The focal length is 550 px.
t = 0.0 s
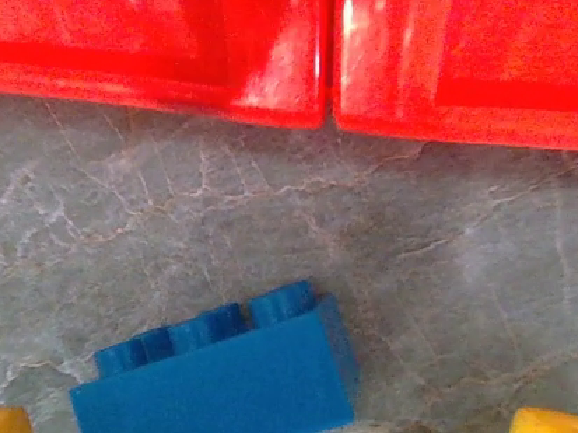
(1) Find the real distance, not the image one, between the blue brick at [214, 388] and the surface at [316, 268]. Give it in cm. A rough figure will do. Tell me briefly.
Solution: Around 4 centimetres, point to point.
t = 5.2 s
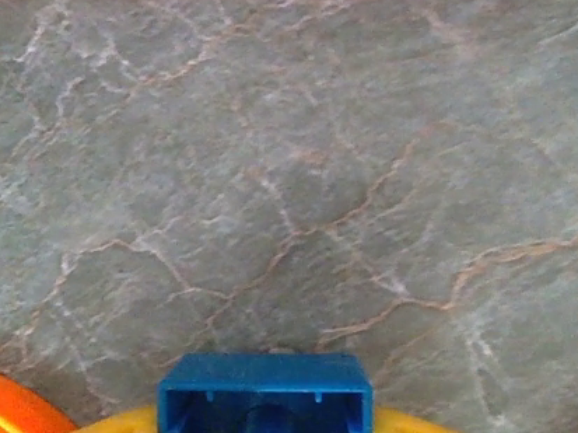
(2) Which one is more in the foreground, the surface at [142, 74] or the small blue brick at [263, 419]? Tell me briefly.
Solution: The small blue brick at [263, 419] is closer to the camera.
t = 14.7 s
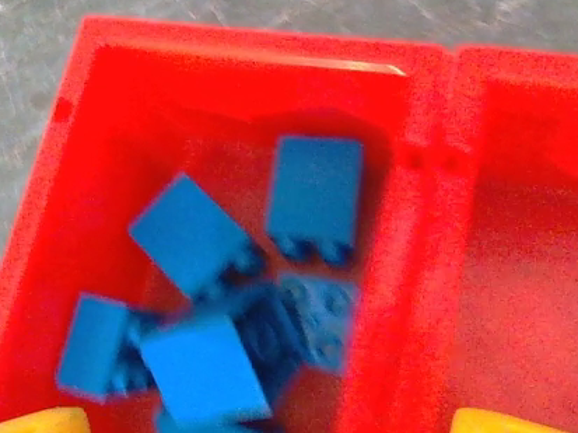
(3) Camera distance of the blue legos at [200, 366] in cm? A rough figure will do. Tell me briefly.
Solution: That's 17 centimetres.
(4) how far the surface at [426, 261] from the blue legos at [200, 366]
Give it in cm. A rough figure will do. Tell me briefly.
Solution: Straight line: 8 centimetres.
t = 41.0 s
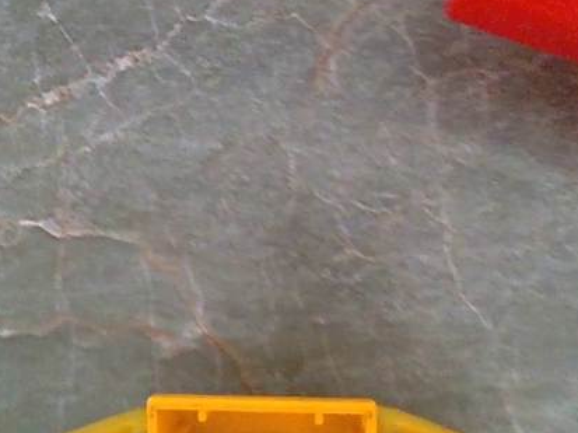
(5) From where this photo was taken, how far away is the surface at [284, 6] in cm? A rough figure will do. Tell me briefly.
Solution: The surface at [284, 6] sits about 10 centimetres away.
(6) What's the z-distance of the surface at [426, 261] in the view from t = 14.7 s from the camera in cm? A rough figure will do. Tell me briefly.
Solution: 14 centimetres, roughly.
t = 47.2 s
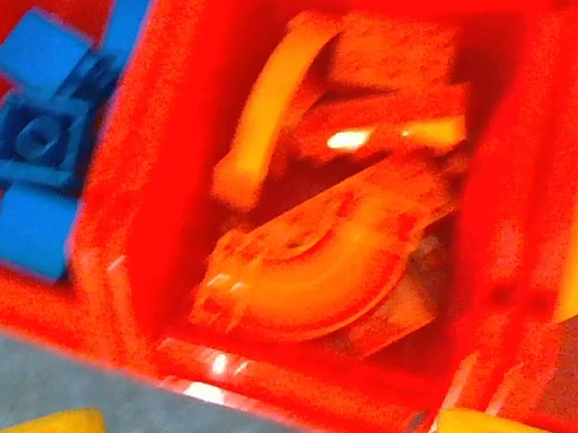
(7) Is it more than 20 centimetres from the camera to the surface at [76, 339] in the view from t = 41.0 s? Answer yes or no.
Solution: no
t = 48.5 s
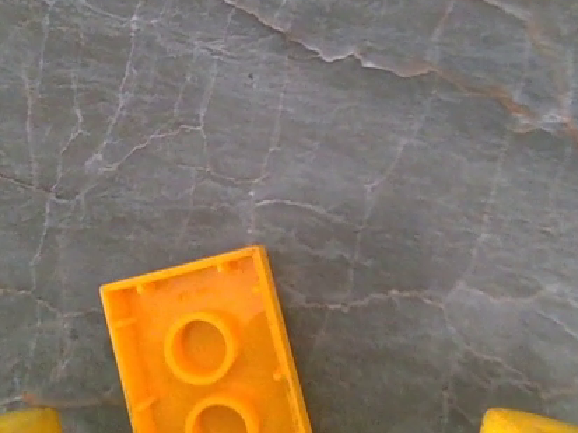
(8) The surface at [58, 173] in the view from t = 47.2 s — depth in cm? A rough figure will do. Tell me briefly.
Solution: Approximately 22 centimetres.
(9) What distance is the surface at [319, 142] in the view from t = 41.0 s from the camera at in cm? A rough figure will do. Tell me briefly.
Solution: Estimated at 10 centimetres.
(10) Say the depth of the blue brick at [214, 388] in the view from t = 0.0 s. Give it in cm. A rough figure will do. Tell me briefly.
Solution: That's 9 centimetres.
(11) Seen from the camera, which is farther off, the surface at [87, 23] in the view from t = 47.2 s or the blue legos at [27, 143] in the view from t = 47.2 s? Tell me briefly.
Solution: The surface at [87, 23] in the view from t = 47.2 s is farther.
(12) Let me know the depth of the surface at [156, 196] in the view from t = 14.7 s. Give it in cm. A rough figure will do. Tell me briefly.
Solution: Around 23 centimetres.
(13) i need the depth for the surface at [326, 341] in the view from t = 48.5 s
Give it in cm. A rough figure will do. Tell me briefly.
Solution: It's roughly 11 centimetres from the lens.
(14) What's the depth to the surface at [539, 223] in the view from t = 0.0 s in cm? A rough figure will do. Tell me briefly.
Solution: Depth: 11 centimetres.
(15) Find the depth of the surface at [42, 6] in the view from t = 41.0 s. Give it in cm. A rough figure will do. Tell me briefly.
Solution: 11 centimetres, roughly.
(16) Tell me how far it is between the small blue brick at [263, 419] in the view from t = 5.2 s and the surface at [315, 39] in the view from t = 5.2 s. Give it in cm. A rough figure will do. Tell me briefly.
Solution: 7 centimetres or so.
